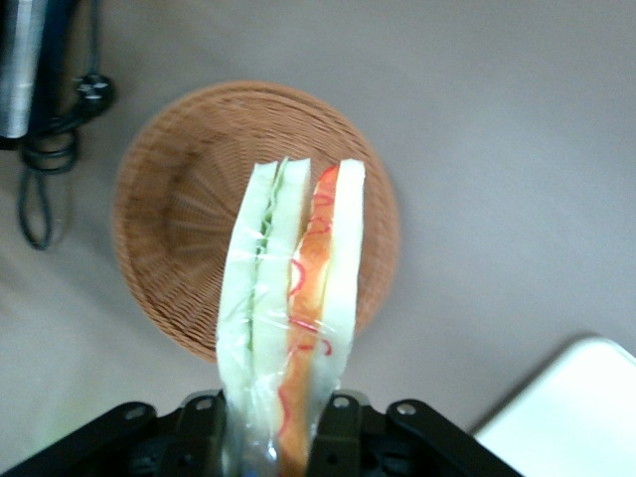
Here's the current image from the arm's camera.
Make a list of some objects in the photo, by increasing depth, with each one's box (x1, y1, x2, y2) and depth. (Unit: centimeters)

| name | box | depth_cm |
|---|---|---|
| white rectangular object | [475, 338, 636, 477] | 42.6 |
| brown wicker basket | [114, 81, 399, 362] | 42.6 |

